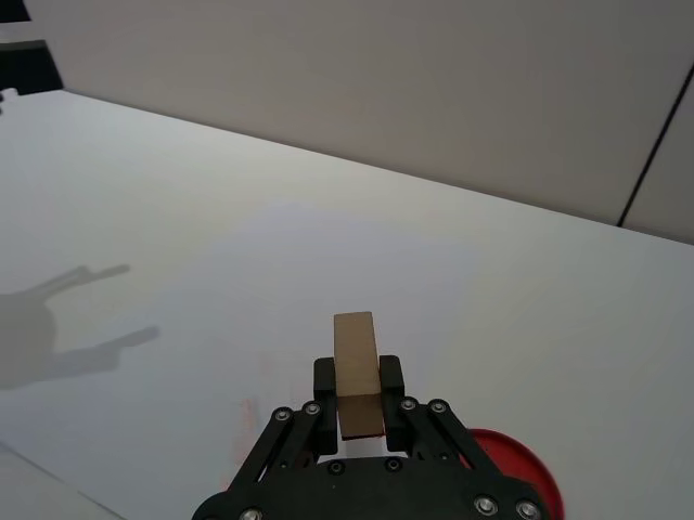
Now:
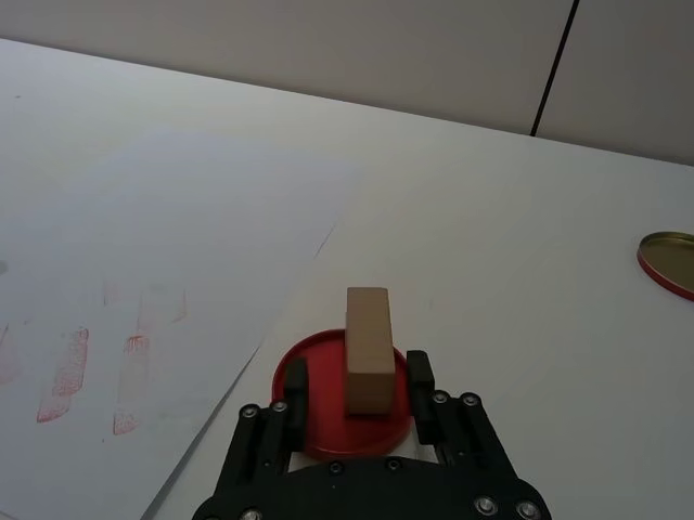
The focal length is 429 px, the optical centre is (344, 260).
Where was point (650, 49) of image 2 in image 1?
out of view
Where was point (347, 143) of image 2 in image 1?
[443, 222]
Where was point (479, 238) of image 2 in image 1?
[585, 331]
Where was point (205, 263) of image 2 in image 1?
[329, 339]
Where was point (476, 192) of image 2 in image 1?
[574, 281]
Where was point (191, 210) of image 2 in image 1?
[309, 283]
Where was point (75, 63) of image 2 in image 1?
[185, 128]
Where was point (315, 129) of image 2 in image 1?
[410, 206]
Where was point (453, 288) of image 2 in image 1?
[568, 382]
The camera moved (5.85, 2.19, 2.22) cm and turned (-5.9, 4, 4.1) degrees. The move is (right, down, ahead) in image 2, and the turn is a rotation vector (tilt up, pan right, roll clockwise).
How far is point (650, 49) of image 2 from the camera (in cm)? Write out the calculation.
Same point in image 1: out of view, so can't triangulate
Depth by eye ≈ 34.0 cm
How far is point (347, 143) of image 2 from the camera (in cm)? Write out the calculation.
Same point in image 1: (443, 222)
Lens distortion: small
Corrected for the turn = (443, 222) rotated by (5.9, -4, -4.1) degrees = (409, 172)
Parallax in x = 409 - 347 = 62 px
Pixels from centre = 409 - 344 = 65 px
Depth = (focal length · move right - pixels from centre · move ahead) / parallax = (429 · 5.85 - 65 · 2.22) / 62 = (2509.65 - 144.3) / 62 = 2365.35 / 62 = 38.2 cm
